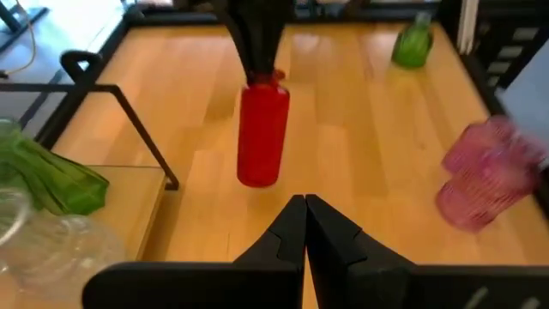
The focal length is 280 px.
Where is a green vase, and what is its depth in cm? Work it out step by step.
Location: (414, 39)
Endpoints: (399, 34), (431, 45)
Span in the image = √((431 - 399)² + (45 - 34)²) = 34 px
True span ≈ 6.0 cm
Depth = focal length · true span / span in the image = 280 · 6.0 / 34 = 49.4 cm
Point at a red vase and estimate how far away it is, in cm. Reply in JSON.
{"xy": [266, 98], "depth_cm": 27.5}
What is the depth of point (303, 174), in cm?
39.8
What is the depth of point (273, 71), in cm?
28.2
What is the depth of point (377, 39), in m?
0.583
